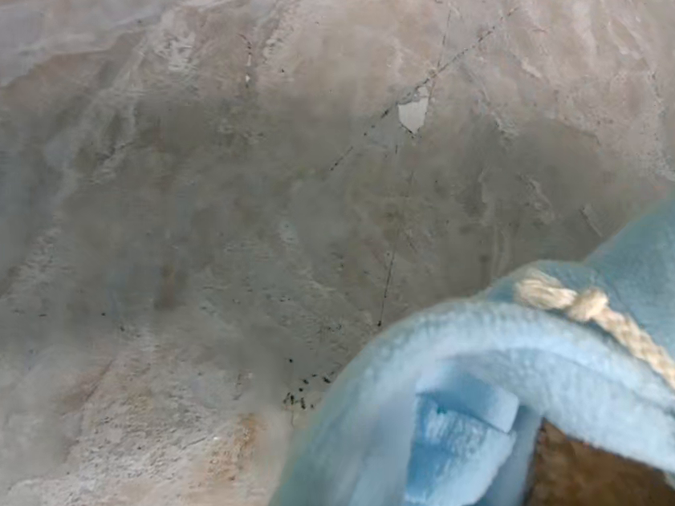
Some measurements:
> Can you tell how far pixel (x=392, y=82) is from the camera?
Pixel (x=392, y=82) sits about 28.0 cm away.
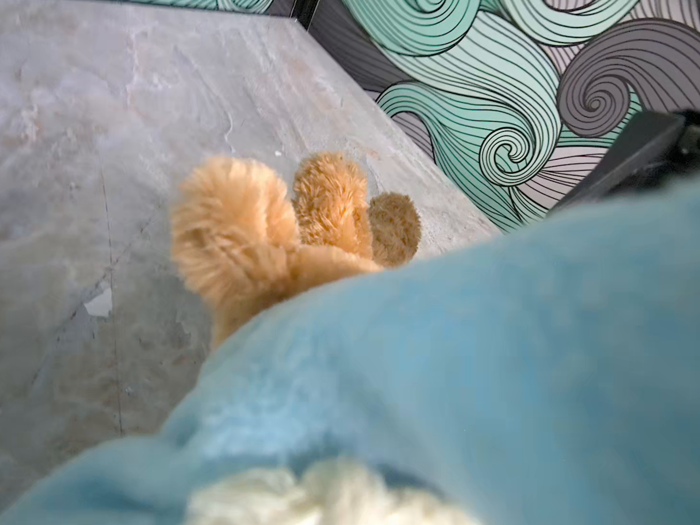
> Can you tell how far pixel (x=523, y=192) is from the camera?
Pixel (x=523, y=192) sits about 65.2 cm away.
